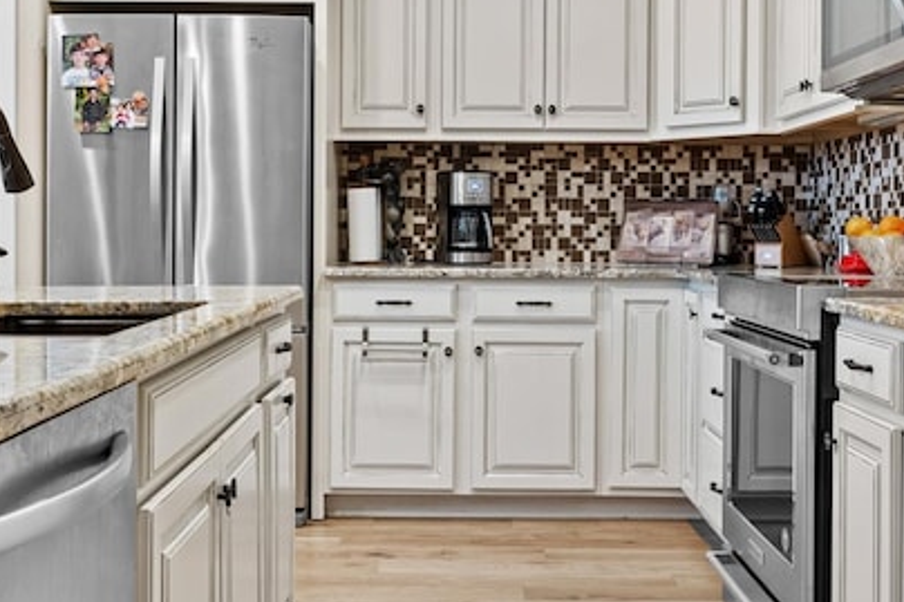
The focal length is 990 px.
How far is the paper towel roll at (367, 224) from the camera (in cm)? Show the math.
Endpoints: (364, 186), (365, 263)
Physical span ≈ 30.6 cm
Span in pixels = √((365 - 364)² + (263 - 186)²) = 77 px
Distance from the camera = focal length · physical span / span in pixels = 990 · 30.6 / 77 = 393.4 cm
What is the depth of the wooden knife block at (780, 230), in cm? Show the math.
Endpoints: (755, 191), (796, 268)
Physical span ≈ 31.3 cm
Span in pixels = √((796 - 755)² + (268 - 191)²) = 87 px
Distance from the camera = focal length · physical span / span in pixels = 990 · 31.3 / 87 = 356.2 cm
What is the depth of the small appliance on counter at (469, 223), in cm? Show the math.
Endpoints: (465, 170), (466, 264)
Physical span ≈ 38.1 cm
Span in pixels = √((466 - 465)² + (264 - 170)²) = 94 px
Distance from the camera = focal length · physical span / span in pixels = 990 · 38.1 / 94 = 401.3 cm
